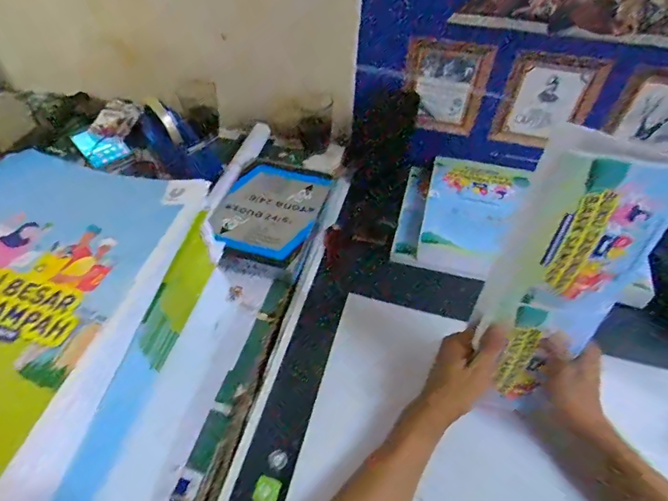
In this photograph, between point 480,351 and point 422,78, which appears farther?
point 422,78

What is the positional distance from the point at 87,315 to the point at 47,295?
0.176 ft

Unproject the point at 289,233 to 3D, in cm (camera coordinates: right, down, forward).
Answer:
(-6.2, -2.4, 61.2)

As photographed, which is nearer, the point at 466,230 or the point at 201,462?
the point at 201,462

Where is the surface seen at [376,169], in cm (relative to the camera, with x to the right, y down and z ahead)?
(7.3, -14.3, 77.6)

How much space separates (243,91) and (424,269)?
42.7cm

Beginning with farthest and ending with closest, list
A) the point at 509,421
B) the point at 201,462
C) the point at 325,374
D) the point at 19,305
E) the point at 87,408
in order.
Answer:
the point at 325,374
the point at 509,421
the point at 201,462
the point at 19,305
the point at 87,408

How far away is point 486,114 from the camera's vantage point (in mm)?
705

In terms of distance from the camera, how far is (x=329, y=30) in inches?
26.41

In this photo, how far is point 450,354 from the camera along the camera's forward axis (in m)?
0.484

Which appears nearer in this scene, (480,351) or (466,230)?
(480,351)

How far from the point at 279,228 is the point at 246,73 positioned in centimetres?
30.0

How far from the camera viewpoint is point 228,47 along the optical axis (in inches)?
28.09

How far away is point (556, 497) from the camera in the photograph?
48.5 cm

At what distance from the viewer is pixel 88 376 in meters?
0.315

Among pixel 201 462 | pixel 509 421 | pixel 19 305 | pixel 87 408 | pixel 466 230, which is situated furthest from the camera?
pixel 466 230

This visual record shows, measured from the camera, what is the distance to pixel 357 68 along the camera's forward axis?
2.372 feet

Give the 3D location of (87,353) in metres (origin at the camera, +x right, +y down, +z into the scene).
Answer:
(-0.182, 0.076, 0.317)

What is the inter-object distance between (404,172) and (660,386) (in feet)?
1.565

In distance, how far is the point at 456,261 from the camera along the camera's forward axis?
635mm

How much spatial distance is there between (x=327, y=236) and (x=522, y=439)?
37.8 cm

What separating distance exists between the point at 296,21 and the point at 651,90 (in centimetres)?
51.7

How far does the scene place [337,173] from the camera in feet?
2.476
